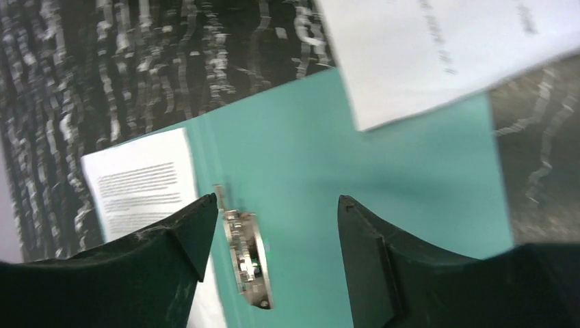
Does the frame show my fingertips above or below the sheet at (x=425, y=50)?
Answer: The fingertips appear below the sheet at (x=425, y=50) in the frame.
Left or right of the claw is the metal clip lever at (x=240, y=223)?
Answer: I'd say left.
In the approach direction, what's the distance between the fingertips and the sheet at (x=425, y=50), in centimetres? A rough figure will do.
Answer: 10 cm ahead.
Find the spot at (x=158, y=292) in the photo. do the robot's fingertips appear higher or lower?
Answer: The robot's fingertips are higher in the photo.
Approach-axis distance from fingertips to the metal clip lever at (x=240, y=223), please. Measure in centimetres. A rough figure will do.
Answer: Roughly 6 cm.
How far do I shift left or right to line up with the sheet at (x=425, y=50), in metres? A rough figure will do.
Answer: For the sheet at (x=425, y=50): 0.10 m to the right.
